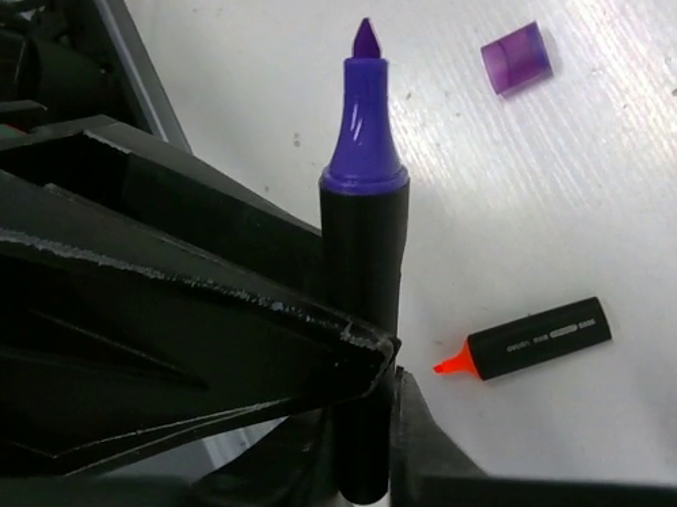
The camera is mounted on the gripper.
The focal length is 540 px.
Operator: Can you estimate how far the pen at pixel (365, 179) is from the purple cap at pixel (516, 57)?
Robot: 8.8 in
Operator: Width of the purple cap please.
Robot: 1.2 in
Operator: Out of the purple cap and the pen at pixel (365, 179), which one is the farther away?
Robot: the purple cap
